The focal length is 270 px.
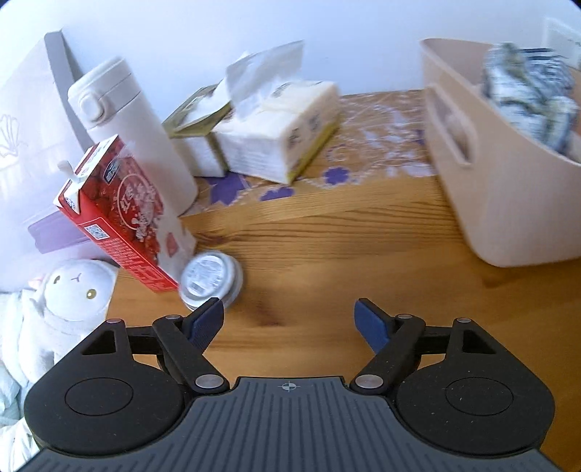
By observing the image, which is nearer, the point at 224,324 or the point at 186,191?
the point at 224,324

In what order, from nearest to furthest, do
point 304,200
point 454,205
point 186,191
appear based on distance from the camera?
point 454,205 < point 304,200 < point 186,191

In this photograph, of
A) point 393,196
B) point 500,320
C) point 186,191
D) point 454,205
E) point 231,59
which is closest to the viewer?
point 500,320

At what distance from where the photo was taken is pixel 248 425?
4.6 cm

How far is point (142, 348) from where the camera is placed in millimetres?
85

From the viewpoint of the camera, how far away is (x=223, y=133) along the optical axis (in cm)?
24.5

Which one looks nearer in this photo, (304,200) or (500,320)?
(500,320)

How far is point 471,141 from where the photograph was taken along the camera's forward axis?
13.6 cm

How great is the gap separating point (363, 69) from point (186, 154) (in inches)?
10.59

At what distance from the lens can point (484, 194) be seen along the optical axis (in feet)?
0.445

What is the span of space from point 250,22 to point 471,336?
388 millimetres

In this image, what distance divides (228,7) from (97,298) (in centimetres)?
44.7

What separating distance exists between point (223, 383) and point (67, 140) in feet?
1.424

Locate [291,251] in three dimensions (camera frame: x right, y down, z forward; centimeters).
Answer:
(0.1, 1.1, 22.1)

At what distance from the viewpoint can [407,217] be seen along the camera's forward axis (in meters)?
0.214

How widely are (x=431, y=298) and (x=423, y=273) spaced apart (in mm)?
21

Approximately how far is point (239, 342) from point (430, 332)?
0.453 feet

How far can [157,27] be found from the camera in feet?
0.833

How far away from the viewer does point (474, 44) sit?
17.1cm

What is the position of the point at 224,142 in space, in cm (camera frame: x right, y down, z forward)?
(-6.5, -9.6, 25.6)

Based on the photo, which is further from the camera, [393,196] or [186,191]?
[186,191]

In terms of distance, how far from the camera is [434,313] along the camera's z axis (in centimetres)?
16.4

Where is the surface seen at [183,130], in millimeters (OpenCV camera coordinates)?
(-114, -115, 261)
